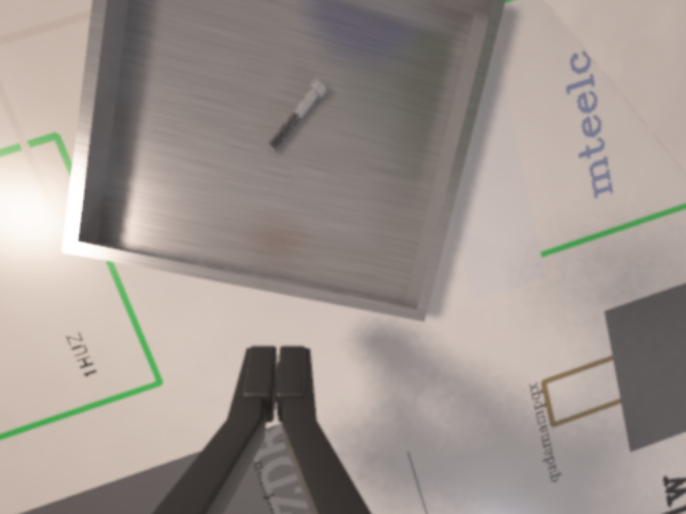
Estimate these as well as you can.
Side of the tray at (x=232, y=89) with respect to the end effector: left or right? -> Left
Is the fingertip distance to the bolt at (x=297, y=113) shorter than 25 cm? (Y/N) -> Y
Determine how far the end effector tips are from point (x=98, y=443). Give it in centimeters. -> 13.2 cm
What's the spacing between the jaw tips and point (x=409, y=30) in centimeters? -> 16.4 cm
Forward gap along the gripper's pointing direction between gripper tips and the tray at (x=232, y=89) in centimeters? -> 11.1 cm
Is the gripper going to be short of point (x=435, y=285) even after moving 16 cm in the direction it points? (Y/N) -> N
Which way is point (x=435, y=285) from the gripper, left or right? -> Right
